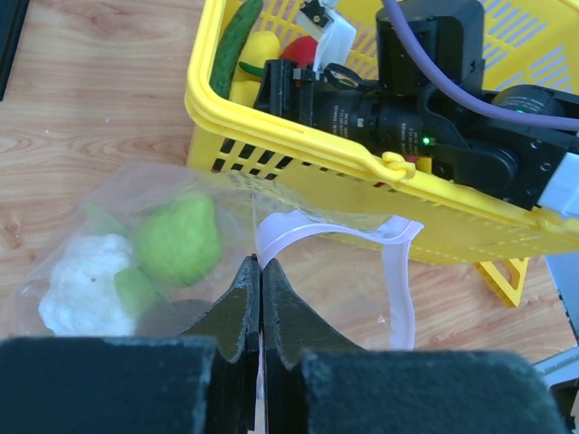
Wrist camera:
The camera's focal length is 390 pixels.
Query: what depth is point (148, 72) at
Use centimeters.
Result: 48.0 cm
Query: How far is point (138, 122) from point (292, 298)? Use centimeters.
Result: 41.7 cm
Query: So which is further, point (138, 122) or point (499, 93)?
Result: point (138, 122)
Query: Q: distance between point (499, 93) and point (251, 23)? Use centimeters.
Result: 28.9 cm
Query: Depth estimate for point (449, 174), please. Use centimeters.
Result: 30.5 cm
